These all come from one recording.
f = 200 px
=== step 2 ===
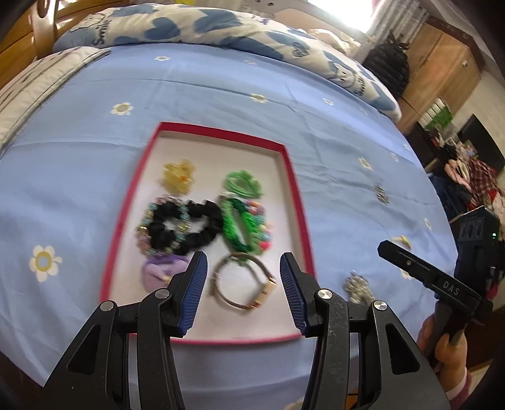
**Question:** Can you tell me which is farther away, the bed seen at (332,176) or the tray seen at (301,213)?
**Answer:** the bed

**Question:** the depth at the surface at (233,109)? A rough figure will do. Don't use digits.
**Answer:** thirty-eight centimetres

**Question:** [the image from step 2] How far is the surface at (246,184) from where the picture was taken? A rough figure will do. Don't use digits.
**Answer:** twenty-seven centimetres

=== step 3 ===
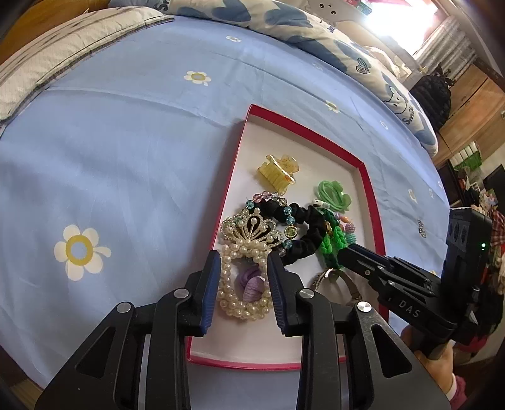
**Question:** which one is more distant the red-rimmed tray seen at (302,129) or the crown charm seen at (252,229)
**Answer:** the red-rimmed tray

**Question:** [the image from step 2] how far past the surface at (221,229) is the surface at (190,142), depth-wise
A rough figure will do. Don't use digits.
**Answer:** eight centimetres

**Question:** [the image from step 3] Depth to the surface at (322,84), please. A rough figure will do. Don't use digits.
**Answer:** forty-six centimetres

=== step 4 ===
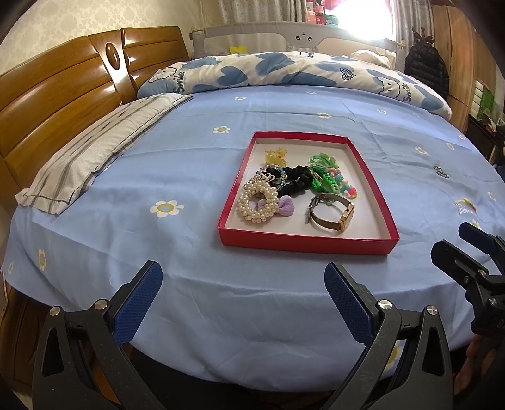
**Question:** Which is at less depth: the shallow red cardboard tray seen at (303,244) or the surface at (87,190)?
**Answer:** the shallow red cardboard tray seen at (303,244)

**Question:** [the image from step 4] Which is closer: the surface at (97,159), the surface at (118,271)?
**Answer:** the surface at (118,271)

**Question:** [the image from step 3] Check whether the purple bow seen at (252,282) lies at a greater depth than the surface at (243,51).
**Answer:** no

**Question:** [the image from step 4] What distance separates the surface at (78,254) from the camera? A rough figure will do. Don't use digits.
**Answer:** twenty centimetres

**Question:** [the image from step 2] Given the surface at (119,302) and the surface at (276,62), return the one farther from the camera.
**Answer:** the surface at (276,62)

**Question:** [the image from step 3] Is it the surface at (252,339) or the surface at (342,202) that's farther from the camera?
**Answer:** the surface at (342,202)

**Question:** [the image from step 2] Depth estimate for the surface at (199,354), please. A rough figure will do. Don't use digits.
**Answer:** fourteen centimetres

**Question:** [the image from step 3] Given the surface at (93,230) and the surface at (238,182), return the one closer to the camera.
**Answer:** the surface at (93,230)

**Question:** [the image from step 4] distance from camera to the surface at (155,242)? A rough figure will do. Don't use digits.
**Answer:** twenty-two centimetres

